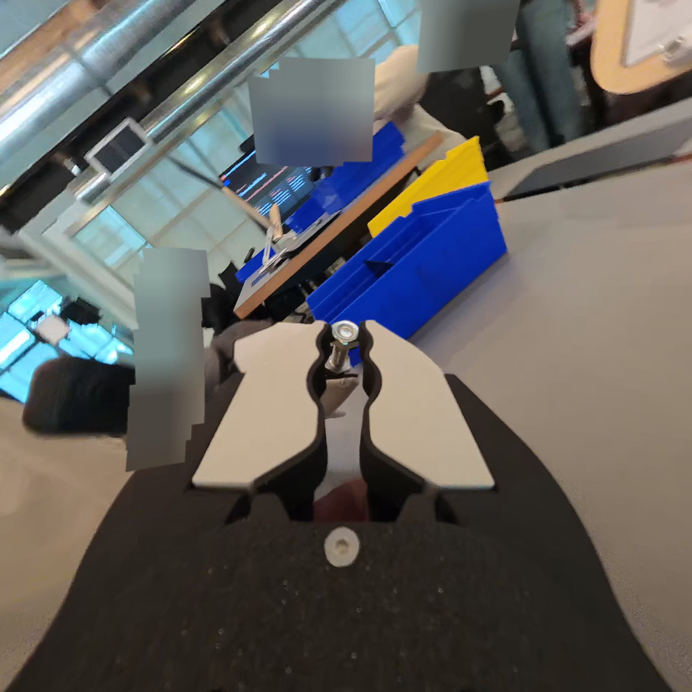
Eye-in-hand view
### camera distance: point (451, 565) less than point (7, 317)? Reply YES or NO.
YES.

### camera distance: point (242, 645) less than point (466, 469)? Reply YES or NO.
YES.

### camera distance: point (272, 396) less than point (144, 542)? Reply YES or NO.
NO.

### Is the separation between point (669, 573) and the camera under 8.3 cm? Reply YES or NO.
NO.

